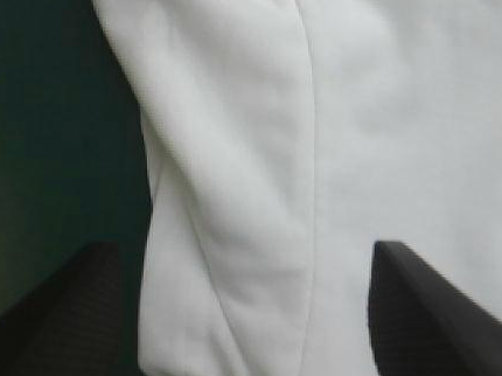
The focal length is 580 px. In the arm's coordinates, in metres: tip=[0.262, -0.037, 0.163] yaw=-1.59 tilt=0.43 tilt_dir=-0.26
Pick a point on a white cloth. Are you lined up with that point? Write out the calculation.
White cloth: at (363, 60)
Spot straight below the gripper: (227, 240)
Offset right in the image ≈ 0.052 m
Offset up in the image ≈ 0.061 m
Image right, in the arm's axes = (cos(yaw), sin(yaw)) = (cos(-1.59), sin(-1.59)) = (-0.019, -1.000)
Image up, in the arm's axes = (-sin(yaw), cos(yaw)) = (1.000, -0.019)
Move = offset right × image right + offset up × image up = 0.052 × (-0.019, -1.000) + 0.061 × (1.000, -0.019) = (0.060, -0.053) m
New position = tip + move = (0.262, -0.037) + (0.060, -0.053) = (0.322, -0.090) m
Length of the move = √(0.060² + (-0.053)²) = 0.080 m
Lined up (within 0.02 m)? 0.080 ≥ 0.02, so no
